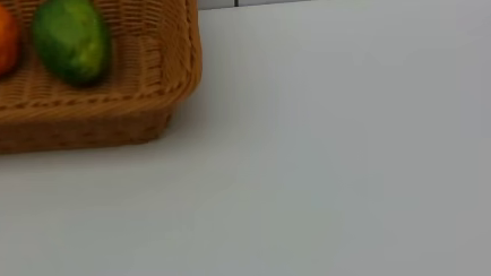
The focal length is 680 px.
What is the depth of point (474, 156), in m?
0.50
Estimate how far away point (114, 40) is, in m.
0.64
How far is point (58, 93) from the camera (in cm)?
59.0
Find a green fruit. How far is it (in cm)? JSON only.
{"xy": [71, 39], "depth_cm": 55.6}
